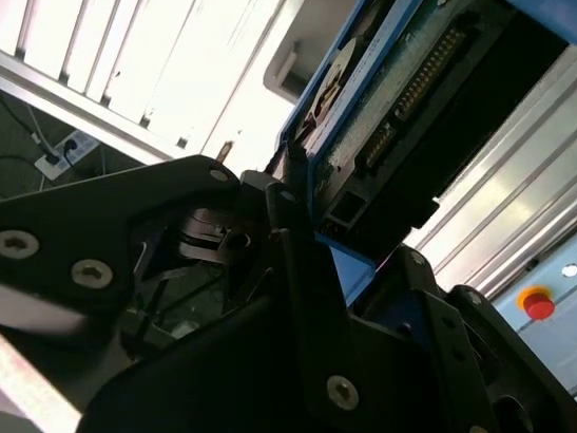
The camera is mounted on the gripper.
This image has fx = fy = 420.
How broad is the red button at (539, 306)?
(A) 28 mm
(B) 49 mm
(C) 84 mm
(D) 146 mm
Answer: (A) 28 mm
